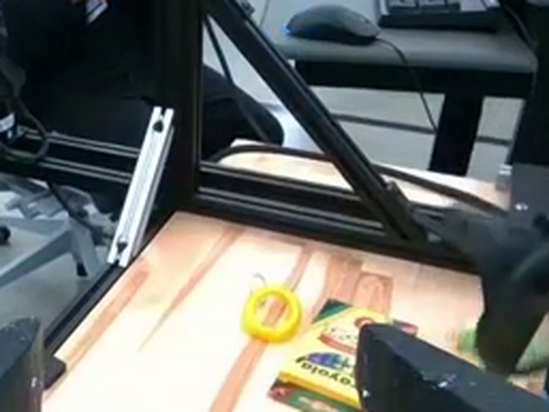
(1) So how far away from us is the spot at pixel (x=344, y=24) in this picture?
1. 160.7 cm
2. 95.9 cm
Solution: 2
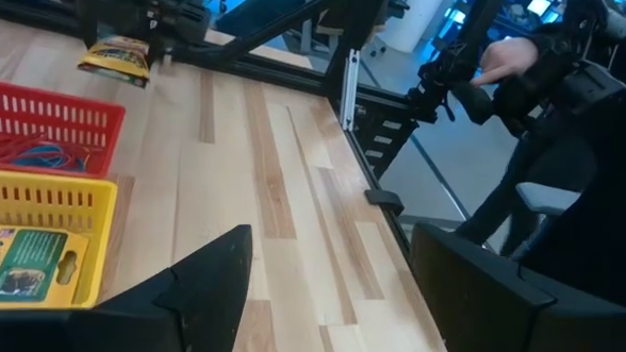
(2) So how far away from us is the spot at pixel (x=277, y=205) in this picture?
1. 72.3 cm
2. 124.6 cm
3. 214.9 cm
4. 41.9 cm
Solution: 4
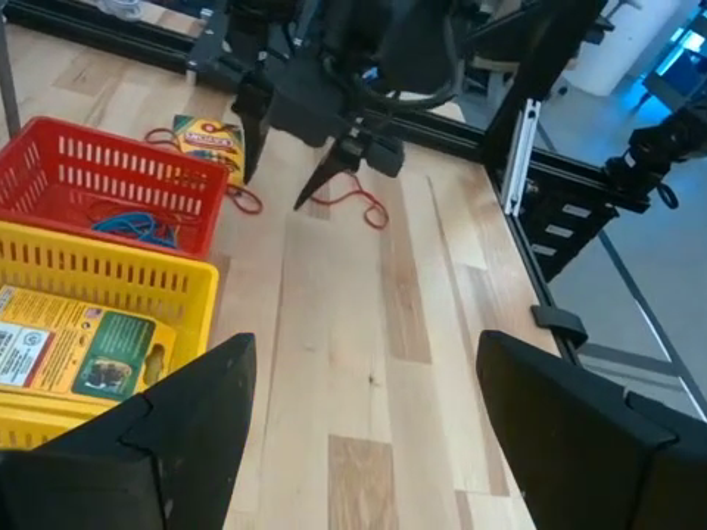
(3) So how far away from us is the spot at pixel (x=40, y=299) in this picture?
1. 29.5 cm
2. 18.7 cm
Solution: 1
